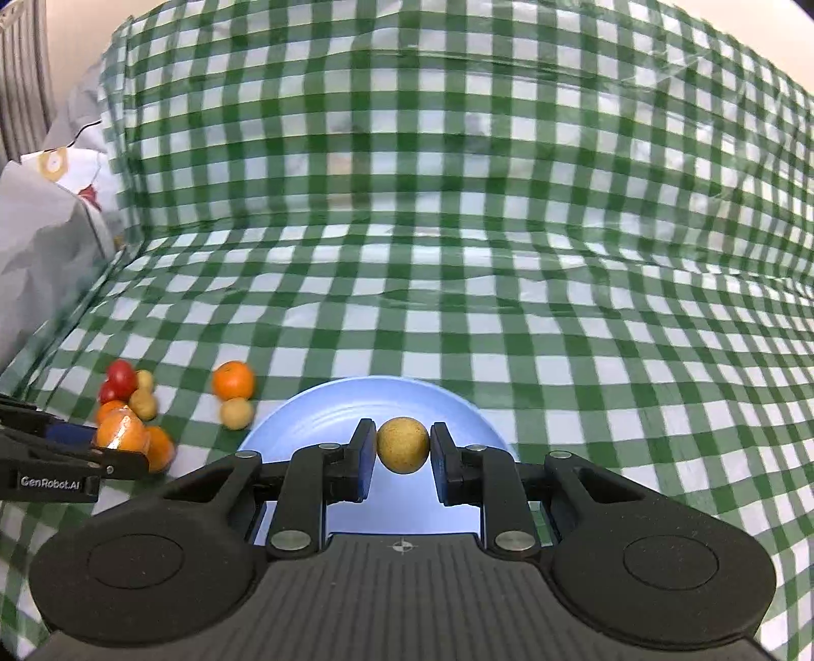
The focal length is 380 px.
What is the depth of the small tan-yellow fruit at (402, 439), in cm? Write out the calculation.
Real span: about 2.1 cm
Endpoints: (402, 417), (402, 474)
Span in the image = 474 - 417 = 57 px
Depth = focal length * real span / span in the image = 380 * 2.1 / 57 = 14.0 cm
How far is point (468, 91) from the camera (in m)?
0.418
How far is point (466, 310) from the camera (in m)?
0.392
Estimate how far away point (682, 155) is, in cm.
40.8
